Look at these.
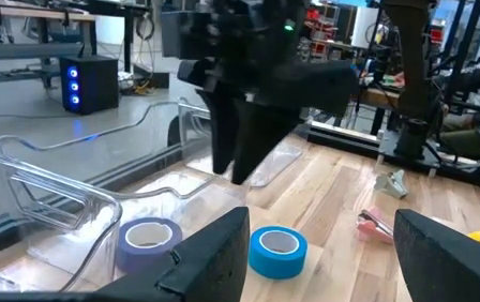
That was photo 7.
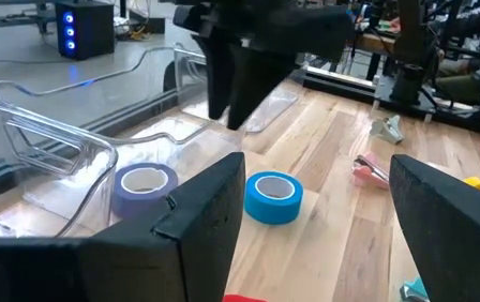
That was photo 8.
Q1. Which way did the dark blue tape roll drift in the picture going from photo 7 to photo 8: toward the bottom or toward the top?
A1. toward the top

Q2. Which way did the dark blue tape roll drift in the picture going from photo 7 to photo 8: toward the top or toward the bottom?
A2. toward the top

